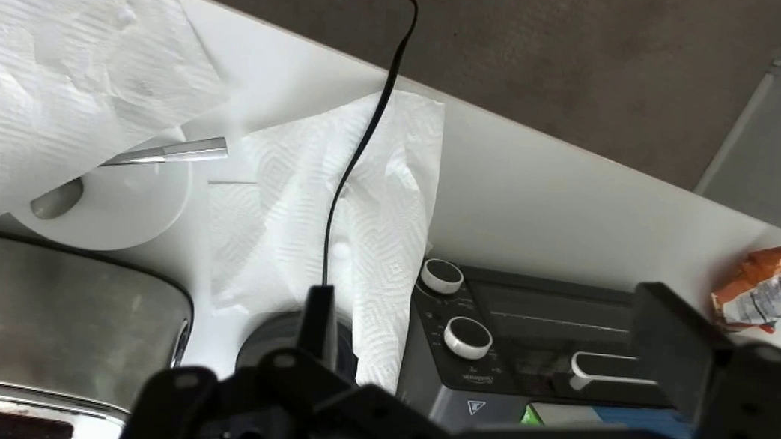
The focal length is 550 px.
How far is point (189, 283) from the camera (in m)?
0.57
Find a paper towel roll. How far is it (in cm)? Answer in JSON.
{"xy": [54, 66], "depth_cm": 45.2}
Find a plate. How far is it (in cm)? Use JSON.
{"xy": [130, 206], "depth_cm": 52.1}
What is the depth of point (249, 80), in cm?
49.7
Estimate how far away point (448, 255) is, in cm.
62.9
